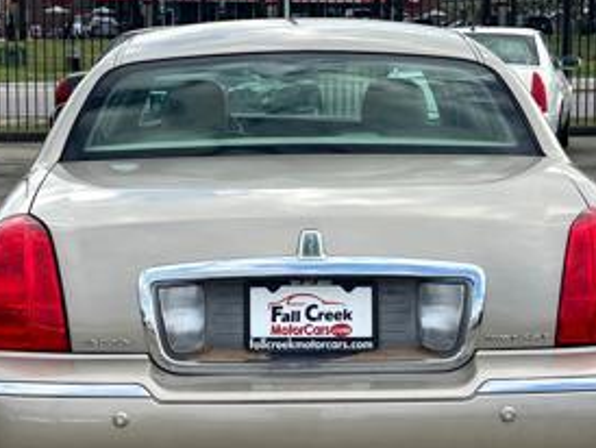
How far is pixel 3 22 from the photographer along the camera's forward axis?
1853 centimetres

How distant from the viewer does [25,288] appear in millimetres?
2981

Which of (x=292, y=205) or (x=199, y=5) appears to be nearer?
(x=292, y=205)

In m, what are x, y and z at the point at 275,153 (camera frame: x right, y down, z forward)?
(-0.06, -0.20, 3.56)

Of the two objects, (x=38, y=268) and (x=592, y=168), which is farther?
(x=592, y=168)

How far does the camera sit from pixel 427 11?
1913cm

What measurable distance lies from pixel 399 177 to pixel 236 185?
420mm

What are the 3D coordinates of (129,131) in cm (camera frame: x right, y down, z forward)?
(-50, -27, 381)

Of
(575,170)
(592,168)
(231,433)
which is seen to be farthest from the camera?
(592,168)

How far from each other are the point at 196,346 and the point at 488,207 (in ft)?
2.47

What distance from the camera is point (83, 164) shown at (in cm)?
360

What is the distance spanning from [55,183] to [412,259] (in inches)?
39.8

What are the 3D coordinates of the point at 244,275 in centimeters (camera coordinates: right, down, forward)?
(-12, 11, 289)

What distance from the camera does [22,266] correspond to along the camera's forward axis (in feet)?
9.85

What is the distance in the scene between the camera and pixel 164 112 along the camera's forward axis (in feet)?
12.6

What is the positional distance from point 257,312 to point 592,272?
0.79m

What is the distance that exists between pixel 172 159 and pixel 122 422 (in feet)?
3.04

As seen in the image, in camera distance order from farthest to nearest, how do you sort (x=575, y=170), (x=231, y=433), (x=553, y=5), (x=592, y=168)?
(x=553, y=5) > (x=592, y=168) > (x=575, y=170) > (x=231, y=433)

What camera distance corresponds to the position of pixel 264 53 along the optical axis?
402 cm

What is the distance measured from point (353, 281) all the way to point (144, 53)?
1.52 metres

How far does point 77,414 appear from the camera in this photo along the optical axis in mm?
2887

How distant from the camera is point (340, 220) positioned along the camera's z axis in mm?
2932
